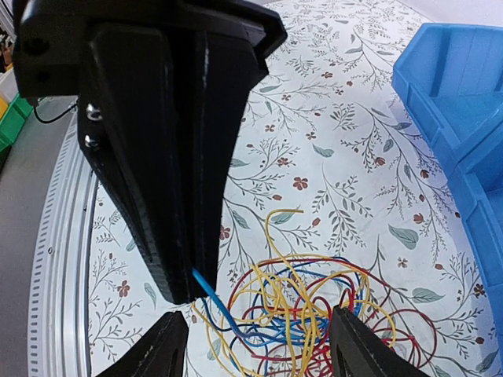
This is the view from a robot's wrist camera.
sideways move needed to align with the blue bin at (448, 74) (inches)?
right 10.0
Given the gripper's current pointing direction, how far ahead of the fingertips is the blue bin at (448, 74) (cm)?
23.6
